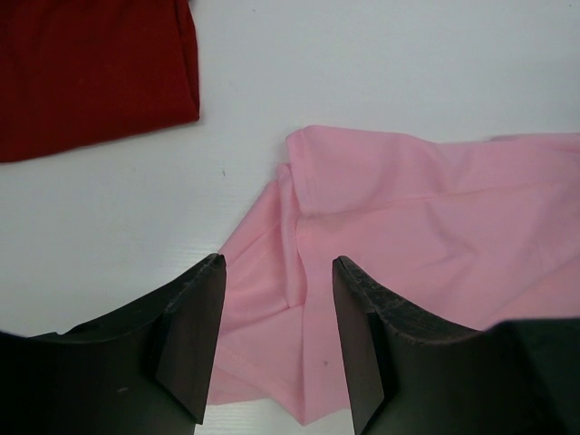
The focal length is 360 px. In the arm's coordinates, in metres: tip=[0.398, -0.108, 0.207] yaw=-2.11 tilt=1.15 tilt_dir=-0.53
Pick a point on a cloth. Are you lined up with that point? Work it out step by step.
Cloth: pixel (103, 70)
Spot straight below the gripper: (291, 291)
Error right in the image: about -0.189 m
Error up in the image: about 0.219 m
Image right, in the arm's axes = (cos(yaw), sin(yaw)) = (cos(-2.11), sin(-2.11)) = (-0.513, -0.858)
Image up, in the arm's axes = (-sin(yaw), cos(yaw)) = (0.858, -0.513)
Move = error right * image right + error up * image up = -0.189 * (-0.513, -0.858) + 0.219 * (0.858, -0.513) = (0.285, 0.050) m
Goal = tip + move = (0.398, -0.108) + (0.285, 0.050) = (0.683, -0.058) m
Distance to move = sqrt(0.285^2 + 0.050^2) = 0.289 m
Lined up (within 0.02 m)? 0.289 >= 0.02, so no
